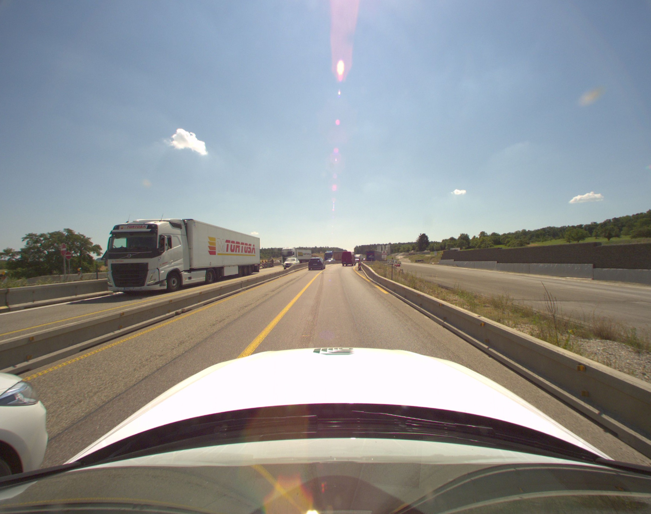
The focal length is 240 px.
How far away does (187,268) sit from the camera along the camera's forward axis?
13954 millimetres

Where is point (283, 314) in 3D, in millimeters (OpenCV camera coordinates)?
(-1245, 1554, 6539)

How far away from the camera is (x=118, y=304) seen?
9382 mm

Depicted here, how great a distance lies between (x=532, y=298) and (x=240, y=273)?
917 inches

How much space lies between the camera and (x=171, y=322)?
614 centimetres

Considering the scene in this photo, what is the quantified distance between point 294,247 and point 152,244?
38109 mm

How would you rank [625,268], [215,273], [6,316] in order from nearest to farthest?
[6,316]
[215,273]
[625,268]

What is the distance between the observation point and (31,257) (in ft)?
162

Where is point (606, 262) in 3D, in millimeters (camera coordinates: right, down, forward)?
(36541, 941, 32157)

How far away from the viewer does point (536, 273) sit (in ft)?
142

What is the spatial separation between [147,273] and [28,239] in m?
66.2

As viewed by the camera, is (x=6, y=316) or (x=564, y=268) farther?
(x=564, y=268)

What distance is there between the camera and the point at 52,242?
4835cm

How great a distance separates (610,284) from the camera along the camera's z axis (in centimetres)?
2680

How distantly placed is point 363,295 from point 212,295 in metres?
5.71

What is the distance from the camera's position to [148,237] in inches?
488

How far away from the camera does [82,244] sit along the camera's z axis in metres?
53.7

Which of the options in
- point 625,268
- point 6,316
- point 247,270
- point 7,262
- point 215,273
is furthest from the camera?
point 7,262

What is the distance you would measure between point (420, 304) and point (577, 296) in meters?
20.1

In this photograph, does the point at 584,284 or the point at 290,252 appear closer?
the point at 584,284

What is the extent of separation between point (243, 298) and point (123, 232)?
311 inches

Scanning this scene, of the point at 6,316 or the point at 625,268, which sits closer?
the point at 6,316

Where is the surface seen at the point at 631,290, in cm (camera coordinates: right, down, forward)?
(2764, 314, 2231)
